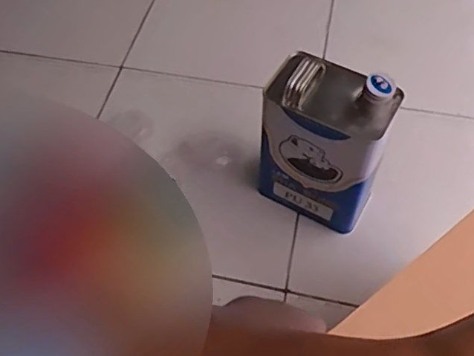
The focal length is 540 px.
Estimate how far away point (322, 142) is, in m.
0.748
